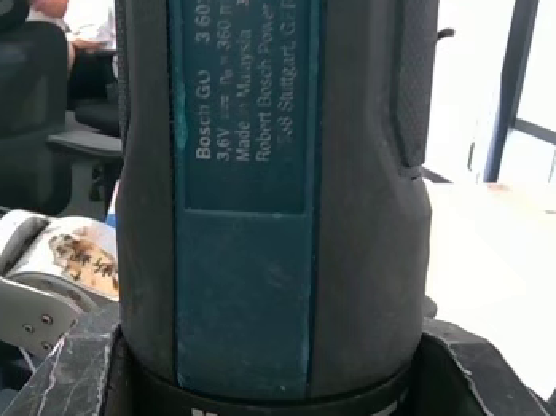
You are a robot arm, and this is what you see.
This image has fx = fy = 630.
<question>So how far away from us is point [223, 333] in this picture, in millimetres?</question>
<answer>roughly 67 millimetres</answer>
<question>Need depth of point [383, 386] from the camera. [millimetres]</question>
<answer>roughly 73 millimetres</answer>
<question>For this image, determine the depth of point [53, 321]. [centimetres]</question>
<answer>roughly 24.9 centimetres</answer>
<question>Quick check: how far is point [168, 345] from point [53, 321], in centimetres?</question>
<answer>roughly 20.0 centimetres</answer>
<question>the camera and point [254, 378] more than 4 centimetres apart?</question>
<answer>yes</answer>
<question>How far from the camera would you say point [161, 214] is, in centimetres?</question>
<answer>roughly 6.5 centimetres</answer>
